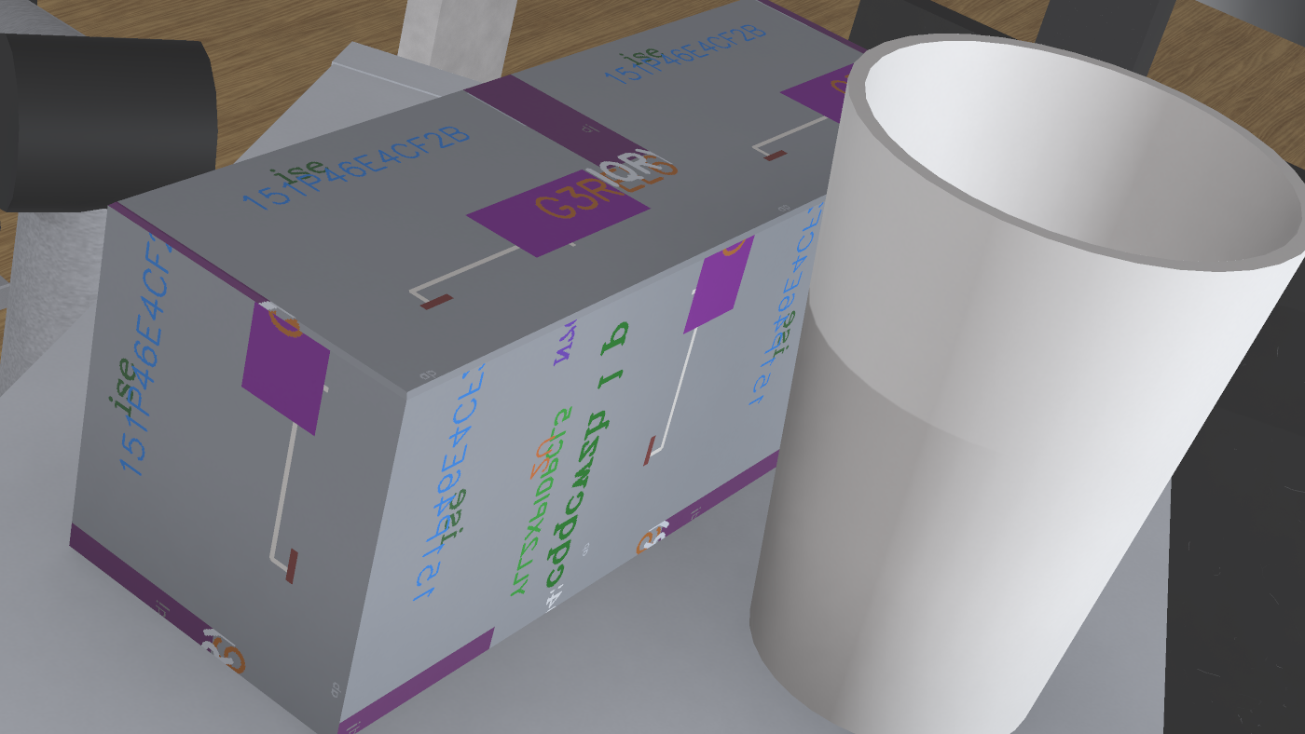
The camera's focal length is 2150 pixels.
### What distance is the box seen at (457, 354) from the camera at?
The estimated depth of the box seen at (457, 354) from the camera is 34 cm.

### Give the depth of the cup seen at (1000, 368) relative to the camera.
Judging by eye, the cup seen at (1000, 368) is 35 cm from the camera.

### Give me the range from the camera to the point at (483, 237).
Relative to the camera, the point at (483, 237) sits at a depth of 37 cm.

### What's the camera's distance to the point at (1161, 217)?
Judging by eye, the point at (1161, 217) is 40 cm from the camera.

